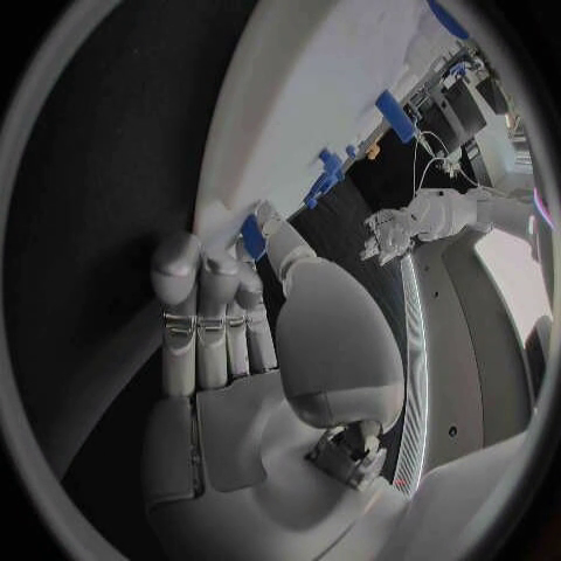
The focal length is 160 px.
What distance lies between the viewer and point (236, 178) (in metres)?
0.05

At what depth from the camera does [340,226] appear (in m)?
1.45

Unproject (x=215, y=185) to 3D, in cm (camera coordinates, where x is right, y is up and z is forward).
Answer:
(-2.4, 2.9, 5.4)

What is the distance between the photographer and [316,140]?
70 mm

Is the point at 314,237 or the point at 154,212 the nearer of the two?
the point at 154,212

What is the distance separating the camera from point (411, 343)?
4.798 ft

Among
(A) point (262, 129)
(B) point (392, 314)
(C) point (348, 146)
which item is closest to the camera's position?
(A) point (262, 129)

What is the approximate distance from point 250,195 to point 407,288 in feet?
9.48

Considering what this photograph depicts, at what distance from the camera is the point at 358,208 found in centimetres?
201.1

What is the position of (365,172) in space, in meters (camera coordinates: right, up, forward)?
(1.559, 1.506, 2.268)

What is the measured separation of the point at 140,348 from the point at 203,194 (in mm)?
155

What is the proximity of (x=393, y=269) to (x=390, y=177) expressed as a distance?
1.26 m

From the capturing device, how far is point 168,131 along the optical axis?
0.03 metres

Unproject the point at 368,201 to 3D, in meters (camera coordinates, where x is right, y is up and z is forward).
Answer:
(1.695, 1.146, 2.472)

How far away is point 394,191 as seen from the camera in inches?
81.59

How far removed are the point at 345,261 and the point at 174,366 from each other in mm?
1349

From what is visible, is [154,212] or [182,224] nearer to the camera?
[154,212]

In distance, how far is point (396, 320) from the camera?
4.967ft

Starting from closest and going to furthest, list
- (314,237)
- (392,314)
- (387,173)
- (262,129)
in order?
1. (262,129)
2. (314,237)
3. (392,314)
4. (387,173)

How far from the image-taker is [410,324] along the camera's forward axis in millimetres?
1626

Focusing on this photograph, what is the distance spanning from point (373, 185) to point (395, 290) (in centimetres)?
153.7

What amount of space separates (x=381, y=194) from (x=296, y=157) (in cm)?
309.3

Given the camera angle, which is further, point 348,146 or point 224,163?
point 348,146
